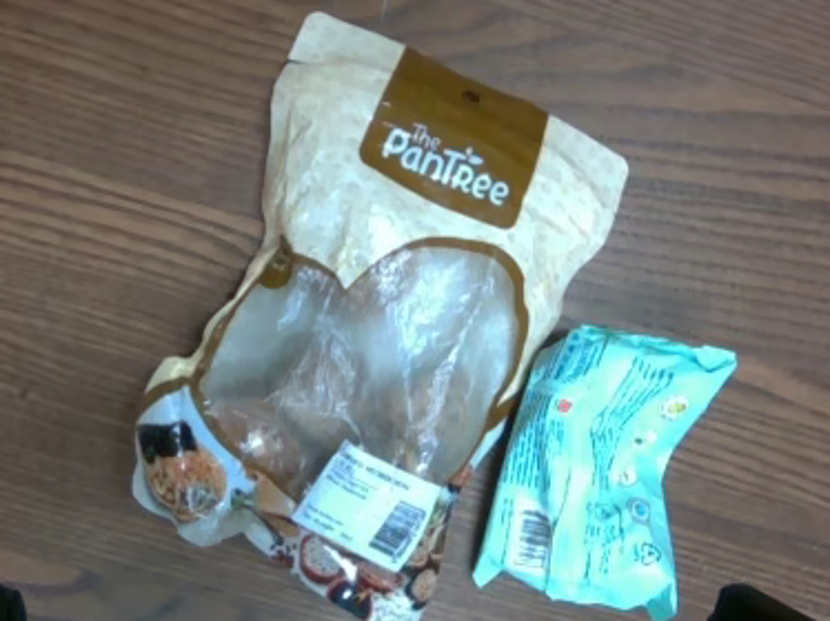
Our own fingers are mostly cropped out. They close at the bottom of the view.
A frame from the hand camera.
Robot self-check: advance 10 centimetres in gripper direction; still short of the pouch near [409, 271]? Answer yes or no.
yes
